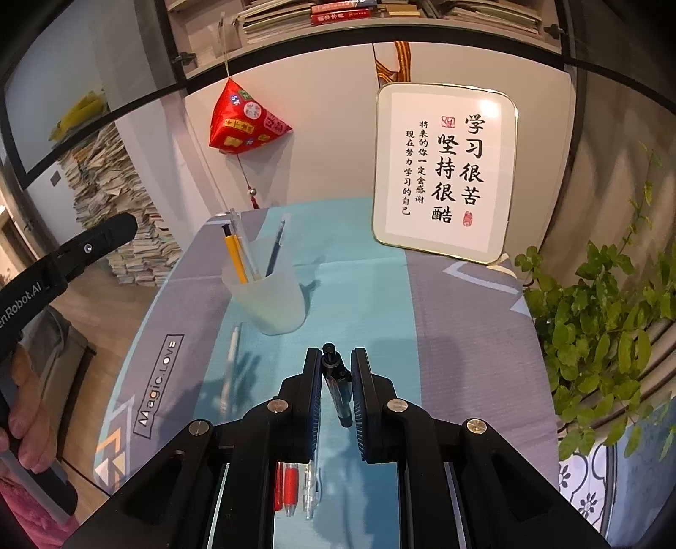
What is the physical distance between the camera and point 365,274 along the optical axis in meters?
0.347

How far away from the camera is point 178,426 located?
0.237m

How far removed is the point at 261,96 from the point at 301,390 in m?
0.670

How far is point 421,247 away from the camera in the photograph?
1.152 ft

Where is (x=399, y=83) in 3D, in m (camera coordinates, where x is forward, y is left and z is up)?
(0.266, -0.086, 0.279)

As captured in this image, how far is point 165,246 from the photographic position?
100.4 centimetres

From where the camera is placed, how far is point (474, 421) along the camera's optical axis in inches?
2.70

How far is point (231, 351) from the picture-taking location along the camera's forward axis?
0.301 meters

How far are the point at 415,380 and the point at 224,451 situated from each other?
216mm

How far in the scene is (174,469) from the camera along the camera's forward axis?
0.162ft

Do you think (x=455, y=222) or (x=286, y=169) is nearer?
(x=455, y=222)

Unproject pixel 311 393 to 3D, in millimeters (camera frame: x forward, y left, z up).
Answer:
(87, 9, -37)

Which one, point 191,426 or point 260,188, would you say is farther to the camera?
point 260,188

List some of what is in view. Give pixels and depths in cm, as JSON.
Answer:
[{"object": "frosted cup", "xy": [266, 295], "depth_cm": 25.4}, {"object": "table", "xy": [464, 337], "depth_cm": 26.0}, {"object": "white pen", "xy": [230, 367], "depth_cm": 28.6}, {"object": "dark pen", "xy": [338, 384], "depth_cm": 12.0}]

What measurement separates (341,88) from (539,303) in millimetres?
667

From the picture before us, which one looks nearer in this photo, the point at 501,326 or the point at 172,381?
the point at 501,326

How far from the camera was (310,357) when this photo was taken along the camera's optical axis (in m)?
0.112
